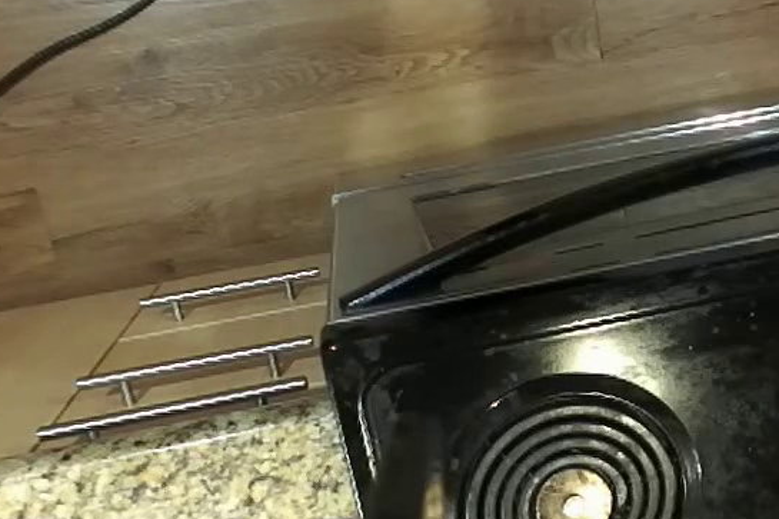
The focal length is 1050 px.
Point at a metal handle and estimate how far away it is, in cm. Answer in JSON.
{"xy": [145, 415], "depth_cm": 75.7}
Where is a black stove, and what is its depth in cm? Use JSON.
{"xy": [696, 365], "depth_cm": 72.4}
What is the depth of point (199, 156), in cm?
144.8
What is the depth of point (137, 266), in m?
1.474
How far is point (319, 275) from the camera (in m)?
1.255
